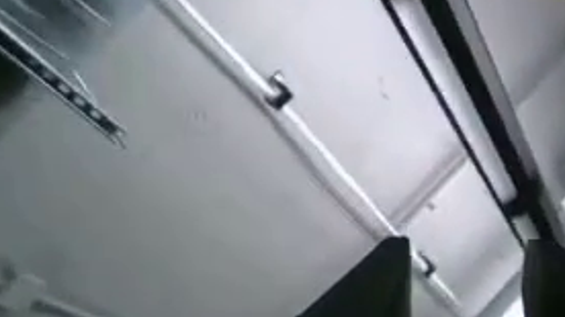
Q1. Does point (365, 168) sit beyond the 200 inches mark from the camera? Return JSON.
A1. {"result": false}

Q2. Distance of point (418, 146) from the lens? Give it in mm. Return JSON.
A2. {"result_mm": 2760}

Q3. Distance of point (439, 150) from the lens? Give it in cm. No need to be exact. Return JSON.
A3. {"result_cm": 284}

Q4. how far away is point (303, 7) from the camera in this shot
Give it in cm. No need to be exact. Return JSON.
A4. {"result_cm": 219}

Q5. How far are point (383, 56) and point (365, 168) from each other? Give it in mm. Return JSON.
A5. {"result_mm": 479}

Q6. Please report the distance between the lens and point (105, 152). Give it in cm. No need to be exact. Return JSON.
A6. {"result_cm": 207}

